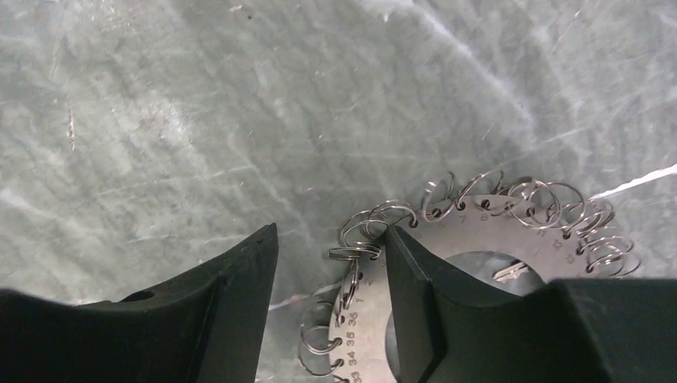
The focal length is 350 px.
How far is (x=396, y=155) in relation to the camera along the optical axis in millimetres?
151

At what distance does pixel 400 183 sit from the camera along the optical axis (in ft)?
0.506

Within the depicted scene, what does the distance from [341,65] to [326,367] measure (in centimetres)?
14.4

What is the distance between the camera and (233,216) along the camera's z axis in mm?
150

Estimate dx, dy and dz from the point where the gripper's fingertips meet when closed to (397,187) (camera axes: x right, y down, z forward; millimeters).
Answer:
(29, -20, 5)

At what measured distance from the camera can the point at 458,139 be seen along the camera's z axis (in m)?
0.152

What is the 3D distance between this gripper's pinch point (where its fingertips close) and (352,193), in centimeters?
2.0

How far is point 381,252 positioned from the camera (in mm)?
161

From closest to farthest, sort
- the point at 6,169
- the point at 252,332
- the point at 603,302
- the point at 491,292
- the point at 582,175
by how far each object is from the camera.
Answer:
the point at 603,302, the point at 491,292, the point at 252,332, the point at 6,169, the point at 582,175

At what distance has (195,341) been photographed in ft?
0.214

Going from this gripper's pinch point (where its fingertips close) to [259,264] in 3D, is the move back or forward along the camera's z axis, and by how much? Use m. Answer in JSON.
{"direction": "back", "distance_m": 0.039}

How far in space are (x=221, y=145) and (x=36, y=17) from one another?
0.253 ft

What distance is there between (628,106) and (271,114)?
161mm

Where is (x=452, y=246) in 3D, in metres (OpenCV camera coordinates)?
(0.051, 0.027, 0.164)

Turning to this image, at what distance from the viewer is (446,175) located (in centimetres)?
15.6

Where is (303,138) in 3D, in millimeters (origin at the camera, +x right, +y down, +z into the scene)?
(-17, -21, 145)

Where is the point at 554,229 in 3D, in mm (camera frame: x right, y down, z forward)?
(102, 19, 168)

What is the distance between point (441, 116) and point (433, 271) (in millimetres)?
81

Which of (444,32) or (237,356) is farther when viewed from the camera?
(444,32)

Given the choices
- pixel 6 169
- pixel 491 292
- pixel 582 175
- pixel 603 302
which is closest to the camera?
pixel 603 302

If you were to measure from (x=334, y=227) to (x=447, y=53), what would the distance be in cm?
8.8

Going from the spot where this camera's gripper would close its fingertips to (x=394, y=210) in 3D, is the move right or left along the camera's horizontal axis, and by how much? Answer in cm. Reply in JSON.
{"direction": "right", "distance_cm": 2.8}

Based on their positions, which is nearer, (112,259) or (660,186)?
(112,259)

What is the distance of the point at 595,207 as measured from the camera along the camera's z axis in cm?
16.8

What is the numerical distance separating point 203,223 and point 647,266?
224mm

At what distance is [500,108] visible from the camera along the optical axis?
0.151 metres

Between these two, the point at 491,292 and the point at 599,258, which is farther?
the point at 599,258
